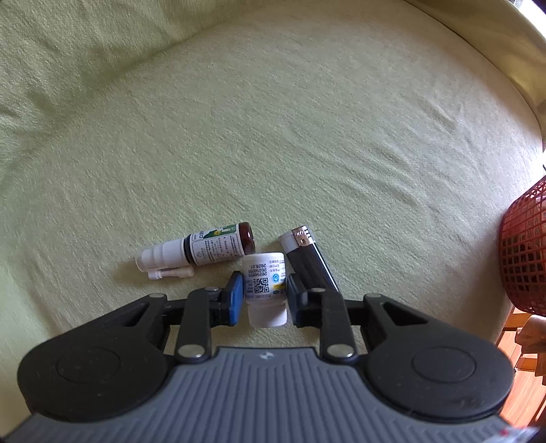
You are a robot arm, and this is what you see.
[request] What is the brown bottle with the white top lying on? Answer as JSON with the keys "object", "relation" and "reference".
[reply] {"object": "brown bottle", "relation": "on", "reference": "pale green fabric"}
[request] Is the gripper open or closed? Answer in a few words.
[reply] Partly open, around a small bottle
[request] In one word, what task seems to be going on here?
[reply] Grasping
[request] Compare the depth of the green bedspread at (273, 136) and the brown spray bottle at (212, 248); which is closer to the camera? Tell me briefly.
[reply] Should be the brown spray bottle.
